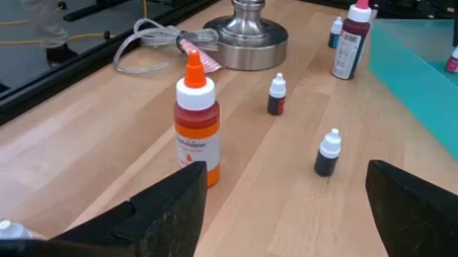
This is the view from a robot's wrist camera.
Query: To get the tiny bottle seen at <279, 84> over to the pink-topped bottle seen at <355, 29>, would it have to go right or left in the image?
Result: right
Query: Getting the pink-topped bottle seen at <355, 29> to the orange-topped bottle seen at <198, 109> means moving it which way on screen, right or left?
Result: left
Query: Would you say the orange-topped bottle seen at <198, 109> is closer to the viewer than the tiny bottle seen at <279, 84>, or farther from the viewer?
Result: closer
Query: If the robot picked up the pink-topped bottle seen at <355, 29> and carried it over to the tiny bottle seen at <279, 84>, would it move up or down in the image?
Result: down
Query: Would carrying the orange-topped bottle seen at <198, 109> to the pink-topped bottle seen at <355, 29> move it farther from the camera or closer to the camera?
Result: farther
